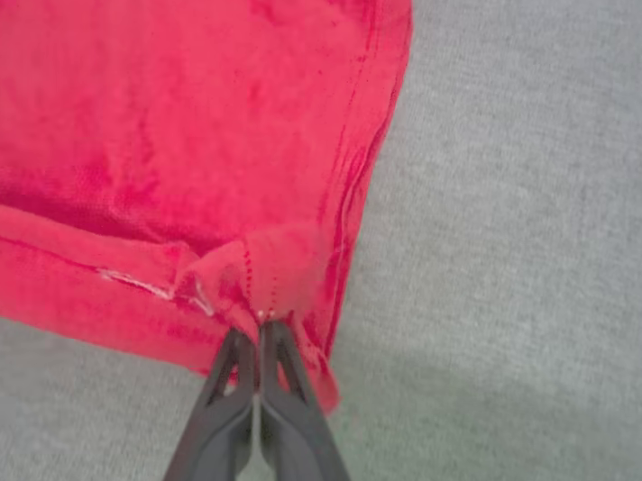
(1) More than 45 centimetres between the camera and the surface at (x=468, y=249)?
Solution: Nope.
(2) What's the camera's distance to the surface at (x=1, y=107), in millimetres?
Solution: That's 213 millimetres.
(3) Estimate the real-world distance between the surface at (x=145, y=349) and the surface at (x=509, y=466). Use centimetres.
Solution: Best guess: 14.8 centimetres.
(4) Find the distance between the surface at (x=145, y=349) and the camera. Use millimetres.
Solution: Estimated at 180 millimetres.
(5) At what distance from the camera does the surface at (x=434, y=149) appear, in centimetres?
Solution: The camera is 21.8 centimetres from the surface at (x=434, y=149).
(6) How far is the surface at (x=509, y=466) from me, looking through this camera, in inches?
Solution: It's roughly 6.8 inches from the lens.
